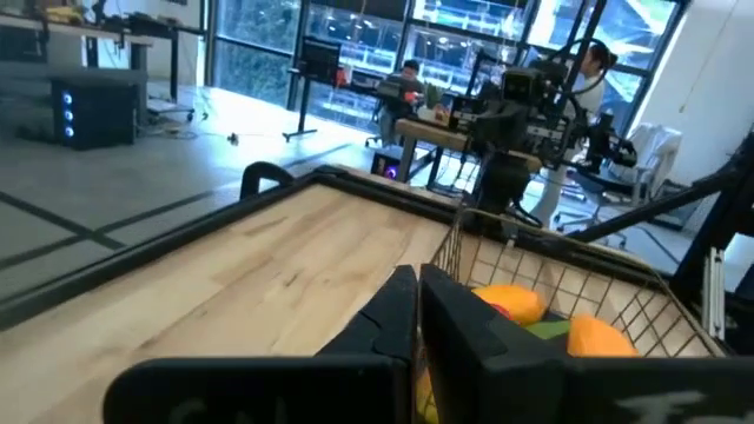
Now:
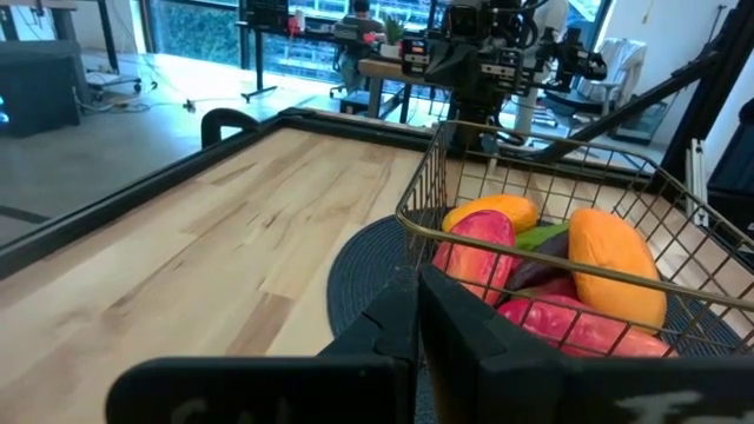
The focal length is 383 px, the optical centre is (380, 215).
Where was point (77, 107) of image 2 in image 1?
[133, 129]
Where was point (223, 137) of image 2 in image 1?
[260, 189]
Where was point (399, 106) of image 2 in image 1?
[431, 164]
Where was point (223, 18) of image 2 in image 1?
[278, 61]
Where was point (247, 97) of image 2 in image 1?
[288, 136]
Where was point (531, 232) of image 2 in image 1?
[534, 326]
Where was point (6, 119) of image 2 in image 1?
[71, 133]
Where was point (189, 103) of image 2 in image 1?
[233, 136]
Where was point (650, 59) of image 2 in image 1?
[685, 149]
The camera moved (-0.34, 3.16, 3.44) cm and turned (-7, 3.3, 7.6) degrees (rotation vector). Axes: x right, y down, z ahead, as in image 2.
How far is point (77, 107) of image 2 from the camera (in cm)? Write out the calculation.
Match in image 1: (133, 129)
Lens distortion: small
Corrected for the turn = (133, 129) rotated by (7, -3.3, -7.6) degrees = (79, 112)
Shift in y = 112 − 107 = 5 px, too small to triangulate
Estimated depth ≈ 301.4 cm
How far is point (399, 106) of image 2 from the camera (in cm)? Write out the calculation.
Match in image 1: (431, 164)
Lens distortion: small
Corrected for the turn = (431, 164) rotated by (7, -3.3, -7.6) degrees = (399, 111)
Shift in y = 111 − 106 = 5 px, too small to triangulate
Estimated depth ≈ 296.1 cm
